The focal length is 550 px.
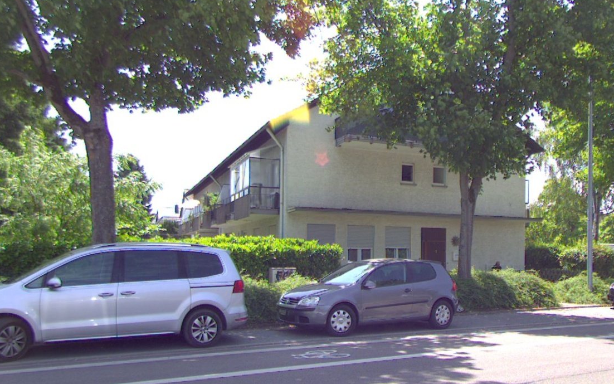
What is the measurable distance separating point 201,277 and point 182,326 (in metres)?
0.85

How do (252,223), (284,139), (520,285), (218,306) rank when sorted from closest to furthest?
1. (218,306)
2. (520,285)
3. (284,139)
4. (252,223)

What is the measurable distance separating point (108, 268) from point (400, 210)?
15792mm

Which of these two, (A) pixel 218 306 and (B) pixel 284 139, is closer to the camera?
(A) pixel 218 306

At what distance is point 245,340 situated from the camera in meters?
9.60

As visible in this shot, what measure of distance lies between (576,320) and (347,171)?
40.4 ft

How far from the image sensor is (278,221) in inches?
892

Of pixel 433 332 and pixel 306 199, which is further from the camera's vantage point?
pixel 306 199

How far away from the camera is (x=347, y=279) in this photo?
1072cm

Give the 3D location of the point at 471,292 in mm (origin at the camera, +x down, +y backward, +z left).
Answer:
(2712, -15043, -4636)

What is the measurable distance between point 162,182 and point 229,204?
995 cm

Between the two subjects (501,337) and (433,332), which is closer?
(501,337)

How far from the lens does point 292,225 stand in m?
22.4

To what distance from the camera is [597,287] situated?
59.9 feet

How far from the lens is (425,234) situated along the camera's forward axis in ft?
80.1

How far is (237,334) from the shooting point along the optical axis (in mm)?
9926

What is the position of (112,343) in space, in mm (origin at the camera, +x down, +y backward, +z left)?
(2434, -9179, 3252)

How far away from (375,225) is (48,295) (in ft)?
55.1

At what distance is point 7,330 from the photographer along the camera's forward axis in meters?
8.06

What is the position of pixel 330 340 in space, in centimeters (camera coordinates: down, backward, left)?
(256, -970, -42)

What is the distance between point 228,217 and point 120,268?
1947 centimetres

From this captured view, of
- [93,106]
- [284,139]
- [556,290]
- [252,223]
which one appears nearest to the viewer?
[93,106]

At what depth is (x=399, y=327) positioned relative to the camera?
1118 cm
